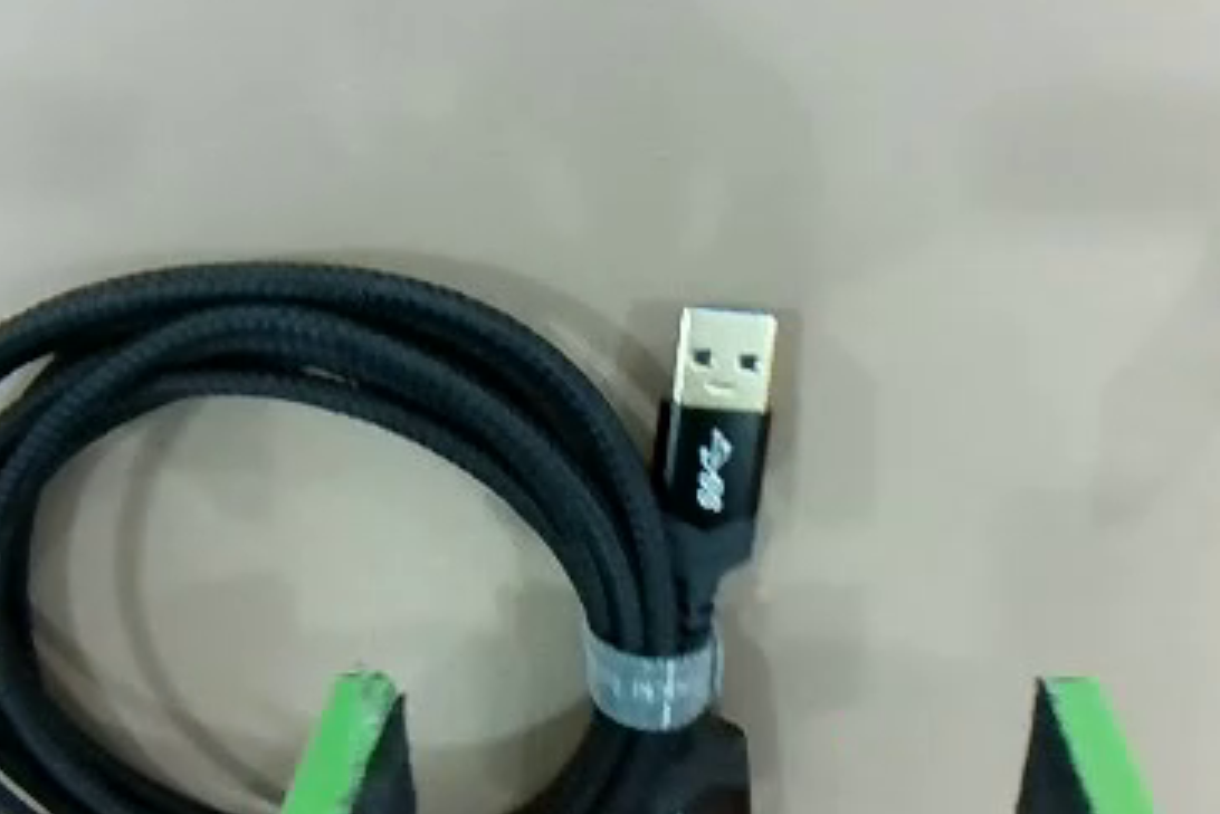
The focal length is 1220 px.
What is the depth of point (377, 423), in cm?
15.5
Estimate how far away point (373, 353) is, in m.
0.147
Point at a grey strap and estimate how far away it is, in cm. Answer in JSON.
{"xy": [645, 691], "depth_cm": 15.7}
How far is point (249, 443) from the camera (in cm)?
16.9
